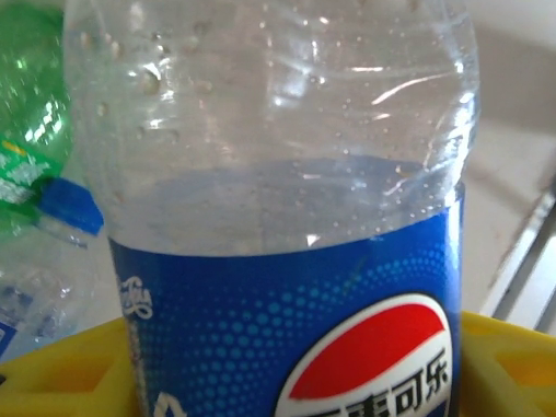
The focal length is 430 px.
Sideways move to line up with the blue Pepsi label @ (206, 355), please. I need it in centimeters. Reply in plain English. Estimate: 1.3 centimetres left.
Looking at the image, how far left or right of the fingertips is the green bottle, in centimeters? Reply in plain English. Close to 13.6 centimetres left.
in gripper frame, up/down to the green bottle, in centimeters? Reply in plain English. Roughly 1.7 centimetres up.
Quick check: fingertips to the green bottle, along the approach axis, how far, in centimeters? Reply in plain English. It's 11.9 centimetres.
